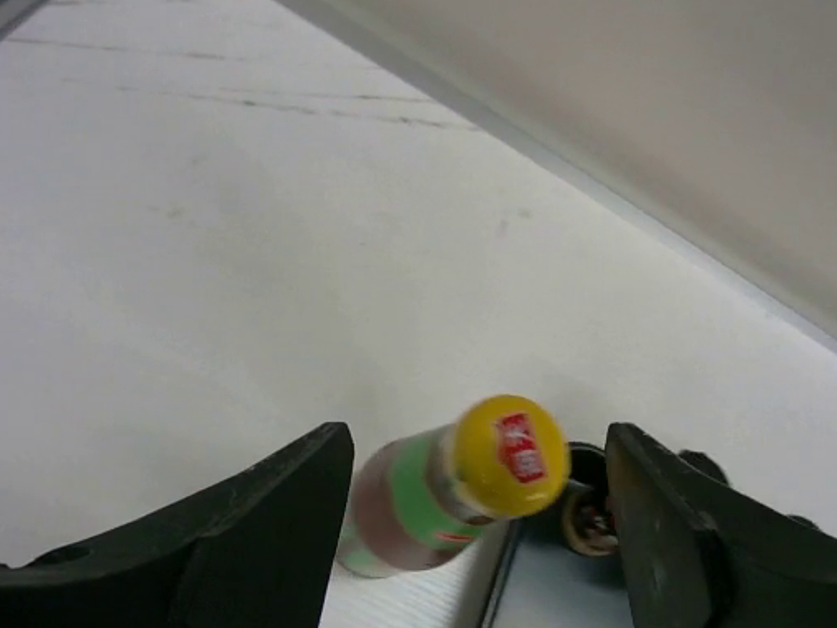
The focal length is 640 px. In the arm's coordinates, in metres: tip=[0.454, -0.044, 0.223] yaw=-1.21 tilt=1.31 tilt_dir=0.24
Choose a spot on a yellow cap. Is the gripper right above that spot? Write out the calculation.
Yellow cap: pixel (511, 457)
Going straight down, the gripper lands at: (393, 497)
Offset right in the image ≈ 0.017 m
Offset up in the image ≈ 0.001 m
Image right, in the arm's axes = (cos(yaw), sin(yaw)) = (cos(-1.21), sin(-1.21)) = (0.353, -0.936)
Image up, in the arm's axes = (-sin(yaw), cos(yaw)) = (0.936, 0.353)
Move = offset right × image right + offset up × image up = 0.017 × (0.353, -0.936) + 0.001 × (0.936, 0.353) = (0.007, -0.016) m
Target = tip + move = (0.454, -0.044) + (0.007, -0.016) = (0.461, -0.060) m
Length of the move = √(0.007² + (-0.016)²) = 0.017 m
Lined up (within 0.02 m)? 0.017 < 0.02, so yes
